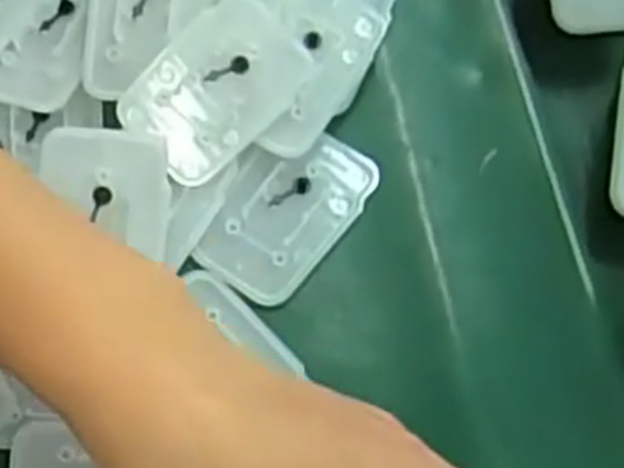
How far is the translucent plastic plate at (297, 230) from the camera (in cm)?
35.2
